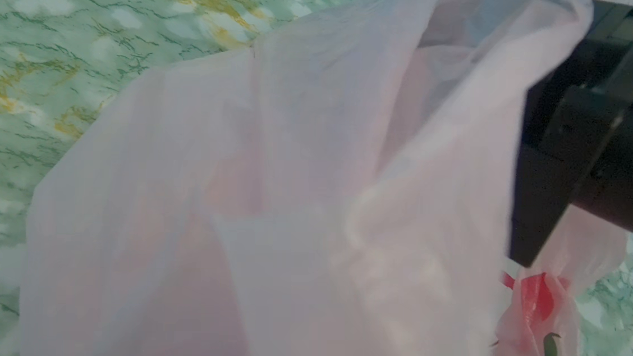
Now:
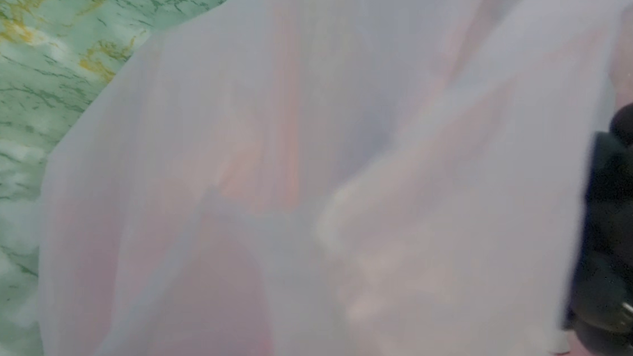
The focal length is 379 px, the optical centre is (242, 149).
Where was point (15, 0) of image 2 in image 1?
out of view
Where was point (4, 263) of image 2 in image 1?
out of view
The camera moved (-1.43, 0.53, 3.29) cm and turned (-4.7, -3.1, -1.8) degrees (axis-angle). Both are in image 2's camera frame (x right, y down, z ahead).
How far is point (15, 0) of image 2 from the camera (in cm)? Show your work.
Match in image 1: out of view, so can't triangulate
Depth by eye ≈ 16.0 cm
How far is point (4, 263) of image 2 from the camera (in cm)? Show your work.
Match in image 1: out of view, so can't triangulate
Depth by eye ≈ 13.8 cm
